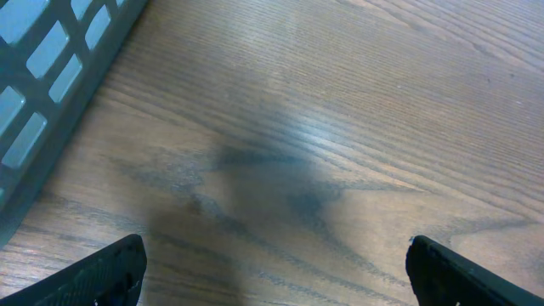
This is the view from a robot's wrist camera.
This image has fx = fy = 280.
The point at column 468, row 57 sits 29cm from the camera.
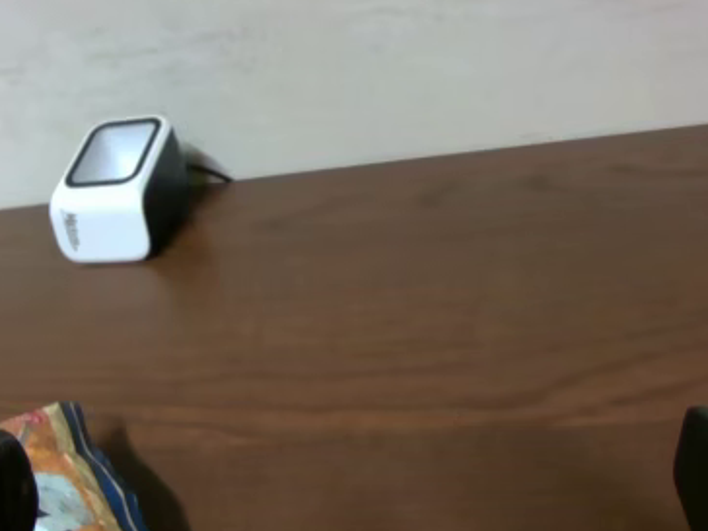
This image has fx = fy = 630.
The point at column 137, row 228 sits 50cm from the camera.
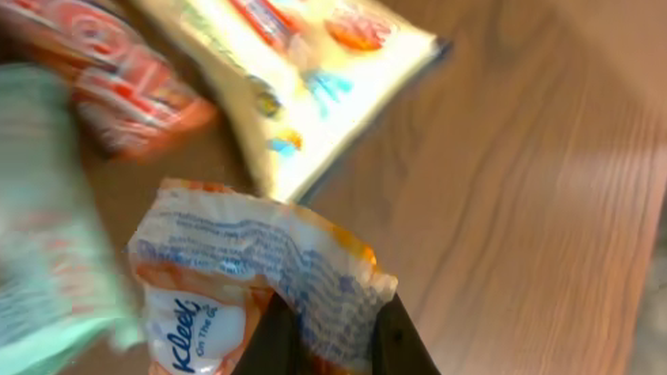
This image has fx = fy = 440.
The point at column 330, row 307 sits 8cm from the camera.
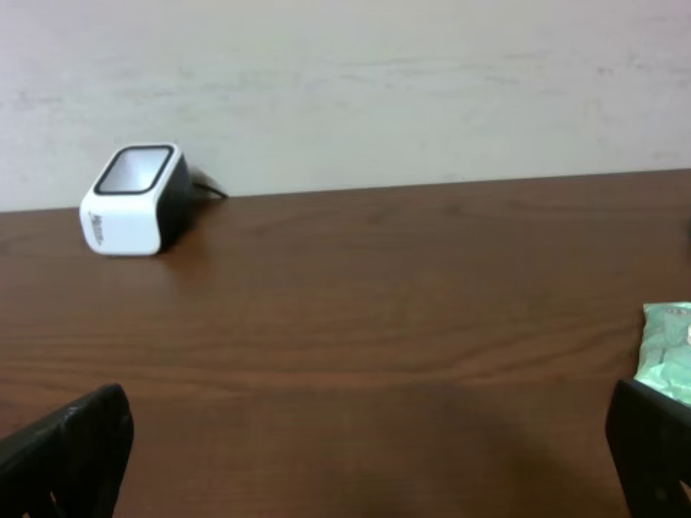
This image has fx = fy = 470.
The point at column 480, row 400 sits 30cm from the camera.
